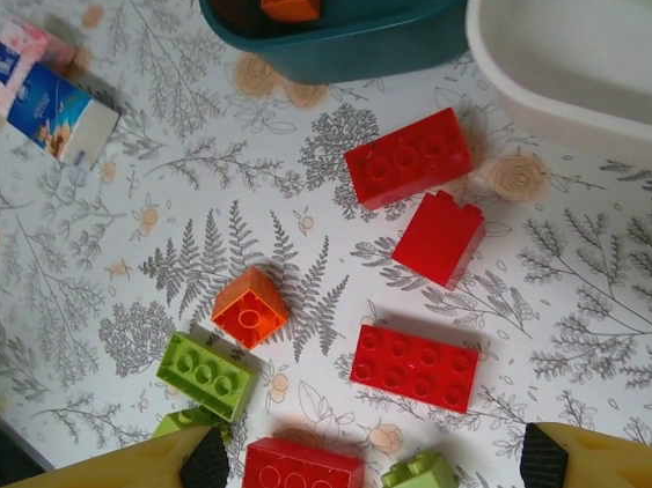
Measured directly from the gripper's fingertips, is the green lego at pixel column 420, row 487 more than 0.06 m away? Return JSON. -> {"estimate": true}
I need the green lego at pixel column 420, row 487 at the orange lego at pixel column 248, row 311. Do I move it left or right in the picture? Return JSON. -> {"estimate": "left"}
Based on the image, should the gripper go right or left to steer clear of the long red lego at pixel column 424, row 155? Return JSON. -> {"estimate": "left"}
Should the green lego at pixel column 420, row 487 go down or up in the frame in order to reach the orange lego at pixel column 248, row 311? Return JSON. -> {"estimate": "up"}
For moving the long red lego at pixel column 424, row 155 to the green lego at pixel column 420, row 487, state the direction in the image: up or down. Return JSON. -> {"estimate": "down"}
